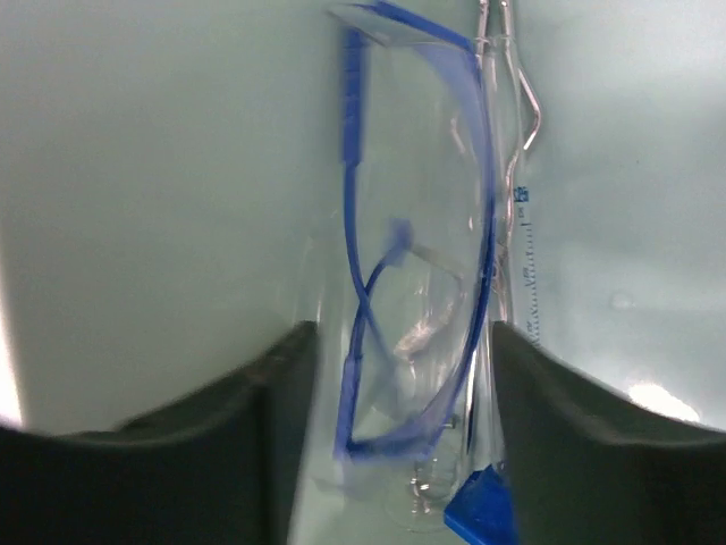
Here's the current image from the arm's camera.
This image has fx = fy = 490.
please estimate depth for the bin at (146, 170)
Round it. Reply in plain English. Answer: Approximately 10 centimeters.
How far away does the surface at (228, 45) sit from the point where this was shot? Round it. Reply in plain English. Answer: Roughly 11 centimeters from the viewpoint.
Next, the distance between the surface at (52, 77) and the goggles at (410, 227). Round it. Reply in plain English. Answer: 12 centimeters
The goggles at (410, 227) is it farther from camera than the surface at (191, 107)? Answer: yes
